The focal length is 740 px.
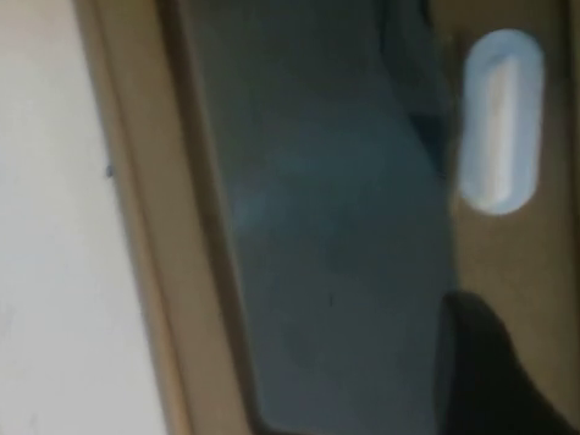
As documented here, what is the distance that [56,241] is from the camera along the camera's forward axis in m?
0.219

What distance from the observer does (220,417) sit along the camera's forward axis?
0.246 metres

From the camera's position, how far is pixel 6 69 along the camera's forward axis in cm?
20.6

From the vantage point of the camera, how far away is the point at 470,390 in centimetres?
8.0

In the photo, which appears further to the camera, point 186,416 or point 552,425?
point 186,416

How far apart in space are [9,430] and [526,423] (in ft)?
0.556

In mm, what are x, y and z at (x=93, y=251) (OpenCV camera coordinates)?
(-61, 10, 230)

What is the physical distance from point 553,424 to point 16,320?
0.553 feet

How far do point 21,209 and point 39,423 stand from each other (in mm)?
61

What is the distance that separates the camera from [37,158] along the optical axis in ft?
0.701

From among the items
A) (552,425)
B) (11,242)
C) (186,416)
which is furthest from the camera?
(186,416)

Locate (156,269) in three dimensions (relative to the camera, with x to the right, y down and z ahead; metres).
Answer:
(-0.044, 0.017, 0.243)

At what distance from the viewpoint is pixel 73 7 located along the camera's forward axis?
0.227 metres

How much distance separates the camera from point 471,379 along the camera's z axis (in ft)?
0.273

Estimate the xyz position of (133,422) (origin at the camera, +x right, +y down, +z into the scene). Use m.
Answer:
(-0.051, 0.066, 0.242)

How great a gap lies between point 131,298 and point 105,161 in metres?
0.046

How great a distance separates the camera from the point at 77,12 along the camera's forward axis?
22.8 centimetres

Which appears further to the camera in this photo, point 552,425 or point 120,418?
point 120,418

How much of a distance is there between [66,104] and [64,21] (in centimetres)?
2.5

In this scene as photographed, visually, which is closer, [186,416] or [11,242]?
[11,242]

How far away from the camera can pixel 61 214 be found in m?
0.220

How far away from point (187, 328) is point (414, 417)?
0.262ft

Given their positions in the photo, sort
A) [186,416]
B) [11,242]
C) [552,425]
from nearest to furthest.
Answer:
[552,425], [11,242], [186,416]
